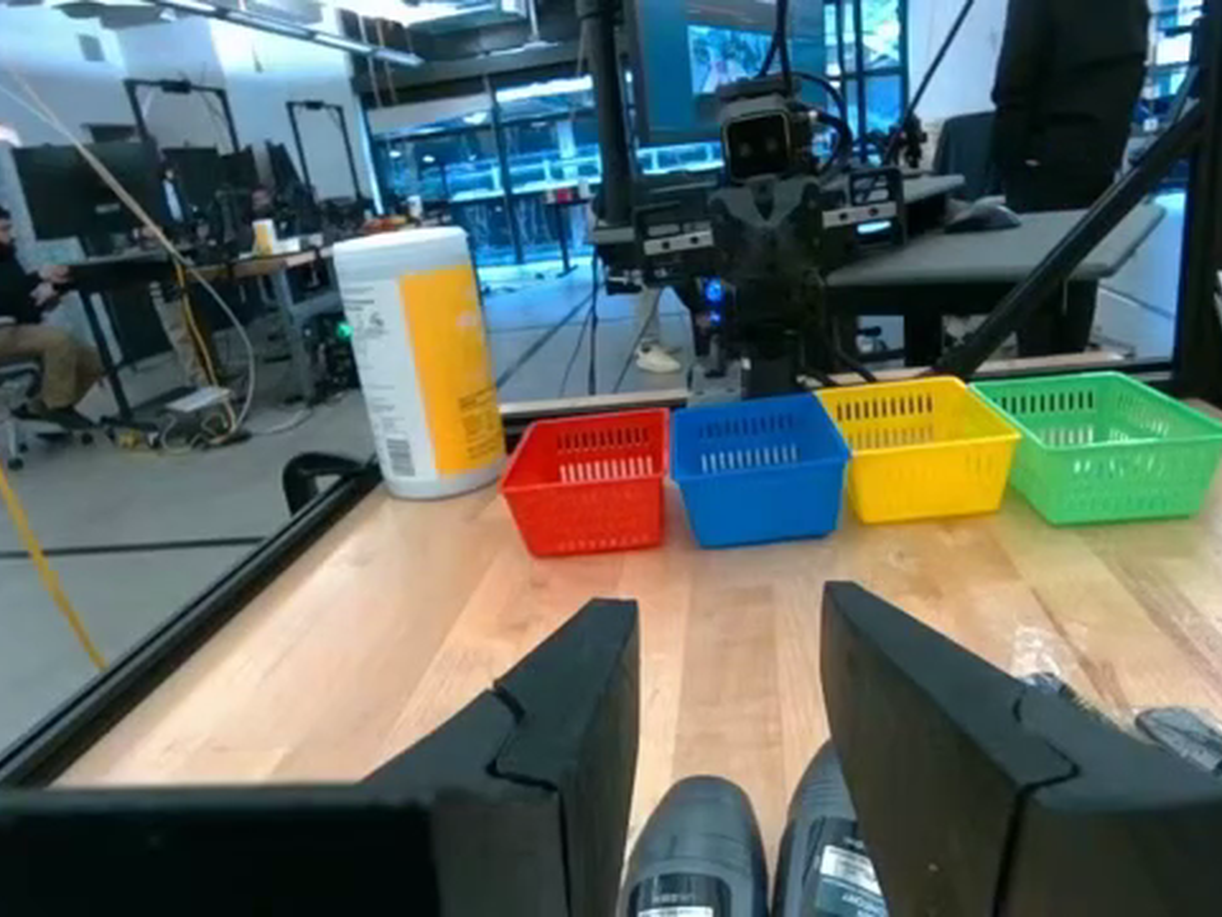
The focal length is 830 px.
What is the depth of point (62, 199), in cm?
296.7
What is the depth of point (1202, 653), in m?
0.377
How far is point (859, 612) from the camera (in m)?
0.094
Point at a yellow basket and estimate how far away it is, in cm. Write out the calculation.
Pixel: (907, 469)
Edge pixels: (854, 455), (1019, 439)
Apparent size = √((1019 − 854)² + (455 − 439)²) = 166 px
Real size ≈ 10.0 cm
Depth = focal length × real size ÷ apparent size = 830 × 10.0 ÷ 166 = 50.0 cm
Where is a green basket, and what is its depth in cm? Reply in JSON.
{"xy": [1116, 462], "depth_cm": 47.0}
